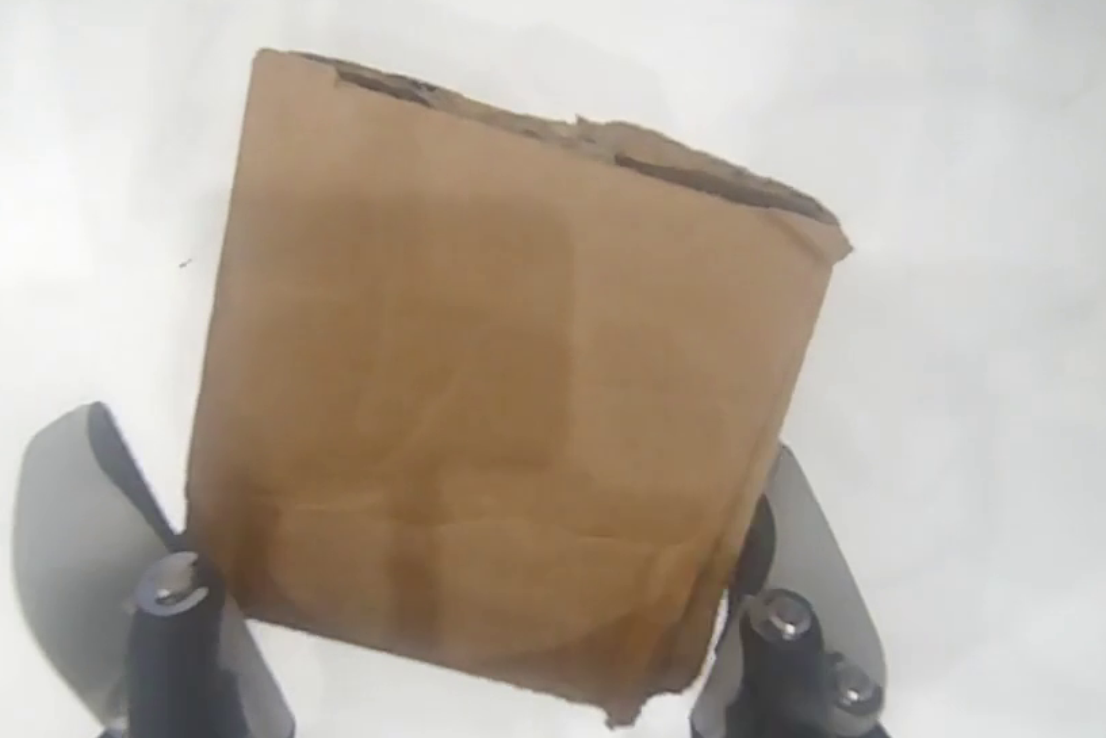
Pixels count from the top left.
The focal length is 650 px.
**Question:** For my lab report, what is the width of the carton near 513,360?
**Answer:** about 81 mm

